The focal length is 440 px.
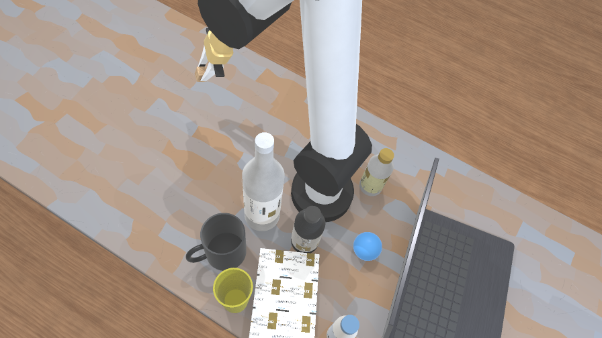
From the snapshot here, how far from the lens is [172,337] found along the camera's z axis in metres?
1.449

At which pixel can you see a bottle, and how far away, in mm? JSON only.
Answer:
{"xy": [308, 230], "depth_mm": 812}

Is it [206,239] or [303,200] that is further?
[303,200]

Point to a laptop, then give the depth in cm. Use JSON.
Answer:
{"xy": [450, 279], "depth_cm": 90.0}

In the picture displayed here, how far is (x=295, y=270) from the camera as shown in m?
0.882

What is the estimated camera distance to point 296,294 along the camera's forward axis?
85.9cm

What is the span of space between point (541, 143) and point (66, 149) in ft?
6.248

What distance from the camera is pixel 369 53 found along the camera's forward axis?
2.151 meters

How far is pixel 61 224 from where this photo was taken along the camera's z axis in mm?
1599

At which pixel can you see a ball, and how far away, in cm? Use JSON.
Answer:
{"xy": [367, 246], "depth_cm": 87.2}

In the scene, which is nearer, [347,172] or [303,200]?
[347,172]

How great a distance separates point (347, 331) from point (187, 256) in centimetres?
32.0

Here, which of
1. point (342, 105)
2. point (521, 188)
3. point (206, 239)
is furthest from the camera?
point (521, 188)

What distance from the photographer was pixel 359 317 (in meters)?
0.860

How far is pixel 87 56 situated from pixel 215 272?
66.2 centimetres

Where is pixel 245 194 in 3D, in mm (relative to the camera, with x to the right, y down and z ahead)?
(-103, 48, 808)

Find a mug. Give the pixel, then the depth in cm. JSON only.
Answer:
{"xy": [221, 241], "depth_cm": 90.5}

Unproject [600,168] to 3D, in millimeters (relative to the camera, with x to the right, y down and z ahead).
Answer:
(1334, -2, 1941)

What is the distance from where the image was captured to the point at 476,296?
35.02 inches

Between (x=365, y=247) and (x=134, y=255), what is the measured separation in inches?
18.37

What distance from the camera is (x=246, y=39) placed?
681 millimetres
